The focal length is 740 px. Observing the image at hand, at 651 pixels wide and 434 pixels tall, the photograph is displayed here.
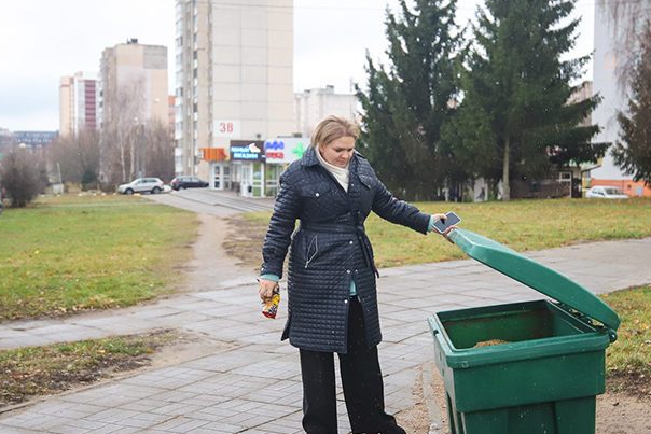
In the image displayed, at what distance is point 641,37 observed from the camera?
94.1 feet

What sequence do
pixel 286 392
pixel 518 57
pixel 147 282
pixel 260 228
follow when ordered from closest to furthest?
1. pixel 286 392
2. pixel 147 282
3. pixel 260 228
4. pixel 518 57

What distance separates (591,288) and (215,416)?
21.4ft

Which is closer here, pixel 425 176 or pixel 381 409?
pixel 381 409

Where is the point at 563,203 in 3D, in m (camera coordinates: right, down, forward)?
(9.29, -0.55, 28.52)

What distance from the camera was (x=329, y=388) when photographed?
4.32 meters

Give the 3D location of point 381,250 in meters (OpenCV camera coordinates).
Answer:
(1.12, 0.67, 14.92)

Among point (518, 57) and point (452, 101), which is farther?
point (452, 101)

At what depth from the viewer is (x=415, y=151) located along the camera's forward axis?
37.0 m

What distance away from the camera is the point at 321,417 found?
4.34 meters

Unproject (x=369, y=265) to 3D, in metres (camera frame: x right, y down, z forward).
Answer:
(0.25, 0.28, 4.28)

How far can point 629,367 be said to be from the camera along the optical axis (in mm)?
5353

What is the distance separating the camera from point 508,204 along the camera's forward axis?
94.8 ft

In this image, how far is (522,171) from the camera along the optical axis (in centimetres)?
3275

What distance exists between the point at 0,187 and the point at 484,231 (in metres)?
30.6

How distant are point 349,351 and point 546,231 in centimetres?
1415

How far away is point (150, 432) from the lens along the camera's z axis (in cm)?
471

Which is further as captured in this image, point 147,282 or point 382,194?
point 147,282

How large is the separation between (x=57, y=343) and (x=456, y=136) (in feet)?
92.7

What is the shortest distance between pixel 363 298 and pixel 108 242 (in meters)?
15.8

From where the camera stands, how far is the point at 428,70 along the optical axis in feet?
131

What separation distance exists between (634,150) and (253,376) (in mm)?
30406

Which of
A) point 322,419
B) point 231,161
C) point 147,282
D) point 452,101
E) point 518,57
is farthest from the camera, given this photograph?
point 231,161
